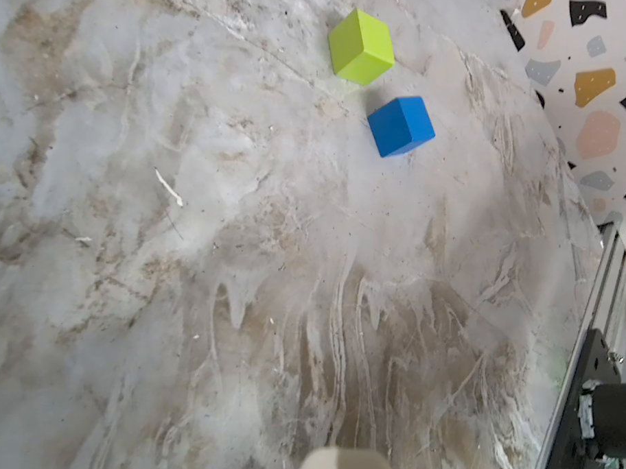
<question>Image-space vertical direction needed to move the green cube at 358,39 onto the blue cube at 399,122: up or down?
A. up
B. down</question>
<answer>B</answer>
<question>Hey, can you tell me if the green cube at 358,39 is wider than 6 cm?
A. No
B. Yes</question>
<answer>A</answer>
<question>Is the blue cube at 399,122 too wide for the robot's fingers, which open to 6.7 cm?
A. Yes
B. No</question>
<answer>B</answer>
